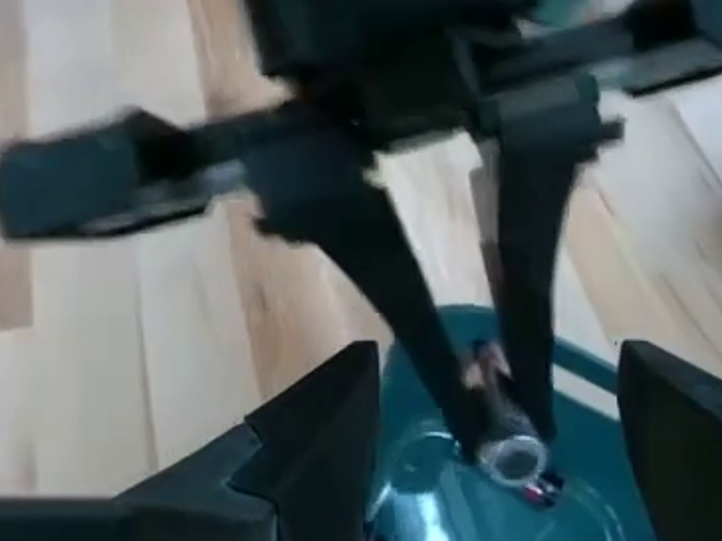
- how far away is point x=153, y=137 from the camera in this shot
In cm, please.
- Roughly 13.8 cm from the viewpoint.
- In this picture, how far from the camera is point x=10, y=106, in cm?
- 35.3 cm or so.
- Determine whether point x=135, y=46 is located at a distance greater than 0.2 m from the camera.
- Yes.
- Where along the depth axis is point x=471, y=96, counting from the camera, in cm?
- Roughly 13.7 cm from the viewpoint.
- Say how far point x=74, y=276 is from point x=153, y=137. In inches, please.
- Straight line: 7.6 in.
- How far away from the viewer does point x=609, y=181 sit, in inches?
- Depth: 15.0 in.
